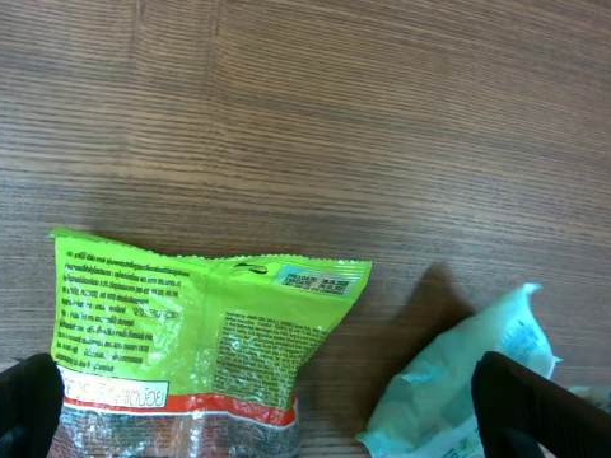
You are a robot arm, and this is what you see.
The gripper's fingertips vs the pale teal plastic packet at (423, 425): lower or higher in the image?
The gripper's fingertips are higher in the image.
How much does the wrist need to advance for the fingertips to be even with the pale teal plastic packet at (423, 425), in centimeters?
Something like 7.6 cm.
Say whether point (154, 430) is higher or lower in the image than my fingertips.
In the image, point (154, 430) appears lower than the fingertips.
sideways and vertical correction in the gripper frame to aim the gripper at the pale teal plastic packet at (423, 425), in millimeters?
Move the gripper 80 mm to the right and 112 mm down.
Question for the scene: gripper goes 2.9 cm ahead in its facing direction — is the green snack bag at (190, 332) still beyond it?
Yes
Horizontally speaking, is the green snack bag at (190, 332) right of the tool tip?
No
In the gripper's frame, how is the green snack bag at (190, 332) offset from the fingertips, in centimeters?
In the end effector's own frame, reaching the green snack bag at (190, 332) takes a move of 3.4 cm to the left, 4.7 cm down and 7.1 cm forward.
